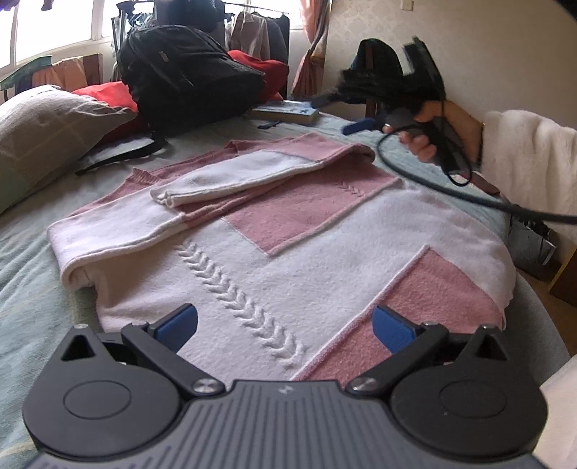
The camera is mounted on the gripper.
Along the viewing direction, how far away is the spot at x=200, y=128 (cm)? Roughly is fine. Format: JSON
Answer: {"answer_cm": 62}
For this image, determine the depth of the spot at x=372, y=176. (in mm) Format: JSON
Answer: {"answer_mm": 391}
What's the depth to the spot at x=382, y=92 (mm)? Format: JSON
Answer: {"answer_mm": 265}
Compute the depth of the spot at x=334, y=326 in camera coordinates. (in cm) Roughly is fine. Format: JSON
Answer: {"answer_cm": 18}
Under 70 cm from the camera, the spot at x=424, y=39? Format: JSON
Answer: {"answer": false}
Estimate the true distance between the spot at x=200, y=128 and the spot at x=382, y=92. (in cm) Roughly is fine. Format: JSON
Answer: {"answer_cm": 50}
